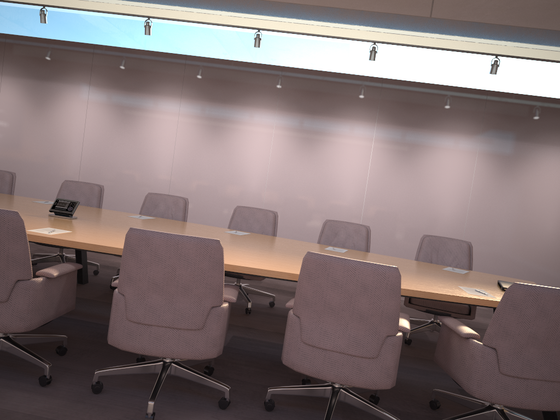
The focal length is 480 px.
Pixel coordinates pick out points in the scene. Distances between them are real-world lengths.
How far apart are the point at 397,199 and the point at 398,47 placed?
242cm

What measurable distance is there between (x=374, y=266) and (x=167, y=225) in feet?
7.93

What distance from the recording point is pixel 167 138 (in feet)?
25.7

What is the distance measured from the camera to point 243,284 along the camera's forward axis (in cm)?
497

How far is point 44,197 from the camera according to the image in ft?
26.6

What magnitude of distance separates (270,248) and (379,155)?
4.23m

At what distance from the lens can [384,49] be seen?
25.2 feet

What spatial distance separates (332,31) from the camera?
3535mm

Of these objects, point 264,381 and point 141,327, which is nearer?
point 141,327

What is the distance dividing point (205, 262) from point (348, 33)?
6.89ft

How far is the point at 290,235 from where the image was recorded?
7667mm

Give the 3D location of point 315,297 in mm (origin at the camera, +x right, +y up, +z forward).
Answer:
(176, -438, 2417)

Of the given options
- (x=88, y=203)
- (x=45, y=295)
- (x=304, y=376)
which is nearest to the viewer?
(x=45, y=295)

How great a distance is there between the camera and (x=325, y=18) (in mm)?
3433

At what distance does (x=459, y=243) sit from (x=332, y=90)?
3692mm

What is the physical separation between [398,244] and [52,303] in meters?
5.72

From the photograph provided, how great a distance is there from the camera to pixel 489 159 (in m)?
7.27

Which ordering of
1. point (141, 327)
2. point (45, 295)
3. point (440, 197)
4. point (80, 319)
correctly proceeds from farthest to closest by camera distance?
point (440, 197) → point (80, 319) → point (45, 295) → point (141, 327)

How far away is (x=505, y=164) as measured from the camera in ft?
23.8

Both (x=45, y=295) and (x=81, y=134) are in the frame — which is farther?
(x=81, y=134)

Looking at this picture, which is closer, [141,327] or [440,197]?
[141,327]

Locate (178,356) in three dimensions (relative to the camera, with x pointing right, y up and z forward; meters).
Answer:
(-0.50, -0.73, 2.41)

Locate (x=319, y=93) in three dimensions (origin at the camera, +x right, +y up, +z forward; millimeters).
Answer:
(606, 1809, 7516)
